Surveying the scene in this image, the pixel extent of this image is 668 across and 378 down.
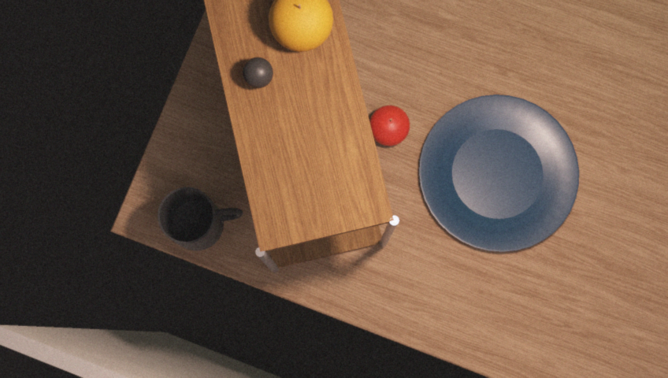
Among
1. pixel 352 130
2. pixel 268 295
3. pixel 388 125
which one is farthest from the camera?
pixel 268 295

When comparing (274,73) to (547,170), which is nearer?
(274,73)

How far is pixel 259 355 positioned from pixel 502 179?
3.287ft

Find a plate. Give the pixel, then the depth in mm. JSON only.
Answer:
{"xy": [499, 172], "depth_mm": 1397}

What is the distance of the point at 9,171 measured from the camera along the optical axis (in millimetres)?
2262

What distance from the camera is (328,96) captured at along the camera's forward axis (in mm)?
1144

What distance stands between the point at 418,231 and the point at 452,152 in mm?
138

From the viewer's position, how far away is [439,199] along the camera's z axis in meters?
1.381

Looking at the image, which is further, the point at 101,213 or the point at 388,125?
the point at 101,213

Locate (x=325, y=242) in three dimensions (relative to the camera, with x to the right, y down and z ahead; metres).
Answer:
(-0.013, 0.084, 1.370)

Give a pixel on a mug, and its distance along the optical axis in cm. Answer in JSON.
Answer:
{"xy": [193, 218], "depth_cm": 138.6}

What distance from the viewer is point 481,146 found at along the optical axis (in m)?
1.405

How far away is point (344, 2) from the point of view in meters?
1.450

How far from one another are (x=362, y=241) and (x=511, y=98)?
0.329 meters

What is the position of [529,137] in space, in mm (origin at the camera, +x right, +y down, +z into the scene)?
(311, -82, 1405)

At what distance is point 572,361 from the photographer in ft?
4.434

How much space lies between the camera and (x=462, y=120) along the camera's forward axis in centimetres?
140.3

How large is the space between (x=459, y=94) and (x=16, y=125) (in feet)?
4.381

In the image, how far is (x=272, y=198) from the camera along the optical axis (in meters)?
1.122
